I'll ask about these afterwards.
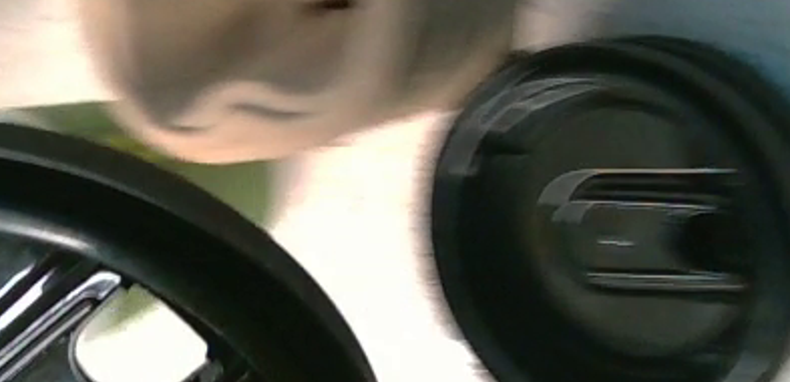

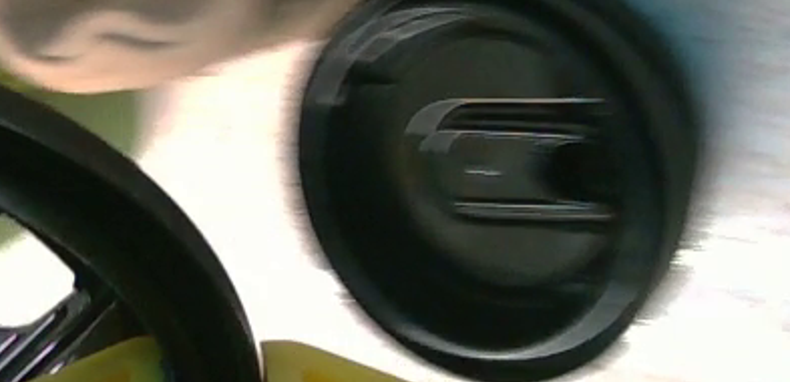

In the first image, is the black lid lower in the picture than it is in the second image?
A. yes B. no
A. yes
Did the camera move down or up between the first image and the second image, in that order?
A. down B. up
A. down
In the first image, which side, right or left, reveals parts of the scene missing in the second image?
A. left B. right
A. left
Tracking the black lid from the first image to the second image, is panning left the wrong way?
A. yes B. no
B. no
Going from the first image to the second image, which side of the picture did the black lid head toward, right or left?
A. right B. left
B. left
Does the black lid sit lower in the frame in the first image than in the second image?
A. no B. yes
B. yes
